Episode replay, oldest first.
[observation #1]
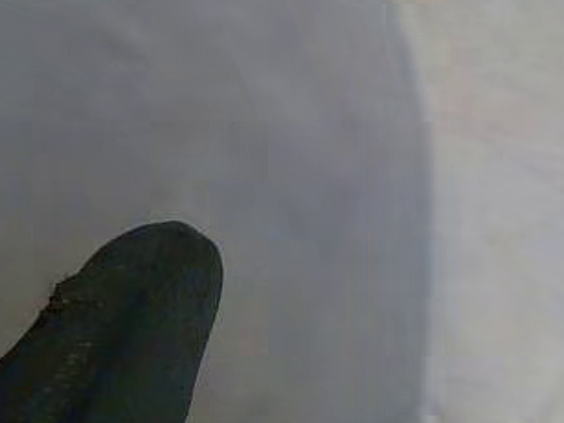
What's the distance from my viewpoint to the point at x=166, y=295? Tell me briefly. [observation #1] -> The depth is 8 cm.
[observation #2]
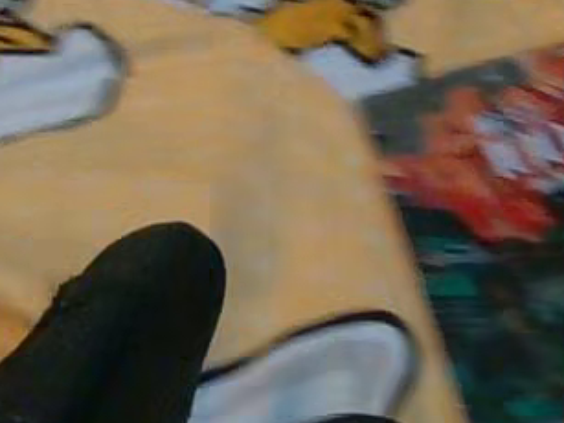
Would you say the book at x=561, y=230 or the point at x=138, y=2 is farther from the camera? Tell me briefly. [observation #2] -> Probably the point at x=138, y=2.
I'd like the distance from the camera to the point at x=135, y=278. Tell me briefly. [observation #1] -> It's 8 cm away.
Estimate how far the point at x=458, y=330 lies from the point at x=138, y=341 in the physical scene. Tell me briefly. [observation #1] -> I'd say 32 cm.
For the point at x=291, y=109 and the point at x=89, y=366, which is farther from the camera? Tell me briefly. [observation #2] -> The point at x=291, y=109 sits farther back.
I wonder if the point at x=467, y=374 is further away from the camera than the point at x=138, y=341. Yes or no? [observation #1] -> Yes
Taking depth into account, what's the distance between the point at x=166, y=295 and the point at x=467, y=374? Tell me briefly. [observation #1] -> approx 29 cm
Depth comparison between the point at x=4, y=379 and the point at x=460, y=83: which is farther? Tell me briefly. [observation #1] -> Farther: the point at x=460, y=83
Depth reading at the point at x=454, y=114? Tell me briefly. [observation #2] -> Roughly 37 cm from the viewpoint.
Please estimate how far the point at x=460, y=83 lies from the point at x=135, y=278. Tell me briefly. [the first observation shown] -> Approximately 55 cm.
